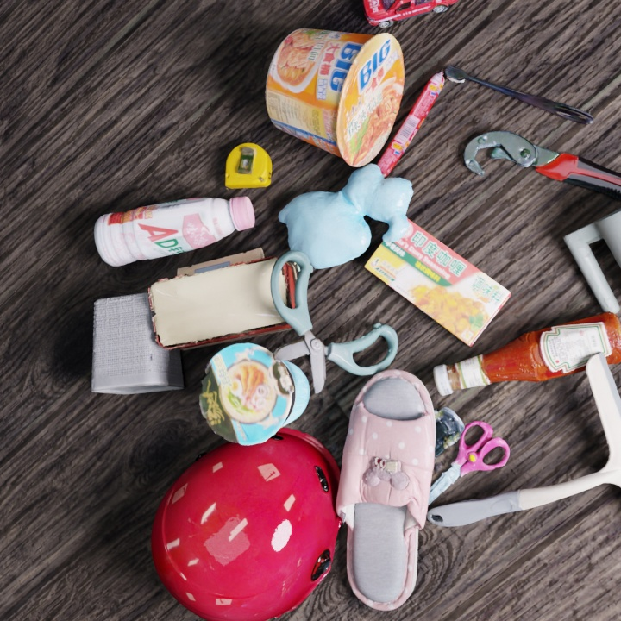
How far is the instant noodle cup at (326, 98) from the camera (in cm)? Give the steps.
Edges: (265, 97), (402, 97)
Physical size ≈ 15.9 cm
Size in pixels = 402 − 265 = 137 px
Focal length ≈ 790 px
Distance = focal length × physical size ÷ size in pixels = 790 × 15.9 ÷ 137 = 91.7 cm
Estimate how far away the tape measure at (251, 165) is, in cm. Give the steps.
Edges: (225, 166), (272, 166)
Physical size ≈ 6.0 cm
Size in pixels = 272 − 225 = 47 px
Distance = focal length × physical size ÷ size in pixels = 790 × 6.0 ÷ 47 = 100.9 cm
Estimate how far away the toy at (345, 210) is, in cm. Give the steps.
Edges: (288, 245), (412, 189)
Physical size ≈ 16.2 cm
Size in pixels = √((412 − 288)² + (245 − 189)²) = 136 px
Distance = focal length × physical size ÷ size in pixels = 790 × 16.2 ÷ 136 = 94.1 cm
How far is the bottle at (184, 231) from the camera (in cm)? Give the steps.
Edges: (94, 243), (254, 210)
Physical size ≈ 20.5 cm
Size in pixels = √((254 − 94)² + (243 − 210)²) = 163 px
Distance = focal length × physical size ÷ size in pixels = 790 × 20.5 ÷ 163 = 99.4 cm
